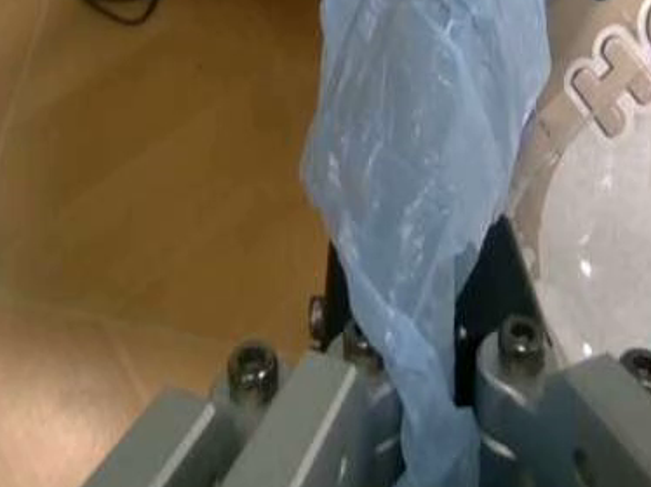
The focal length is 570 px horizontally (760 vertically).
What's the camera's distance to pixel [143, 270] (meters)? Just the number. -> 0.884
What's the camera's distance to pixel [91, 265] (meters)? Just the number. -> 0.873
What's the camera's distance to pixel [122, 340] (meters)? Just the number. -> 0.855
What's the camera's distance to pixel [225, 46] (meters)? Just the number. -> 1.002
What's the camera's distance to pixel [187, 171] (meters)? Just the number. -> 0.934
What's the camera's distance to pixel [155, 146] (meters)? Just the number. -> 0.935
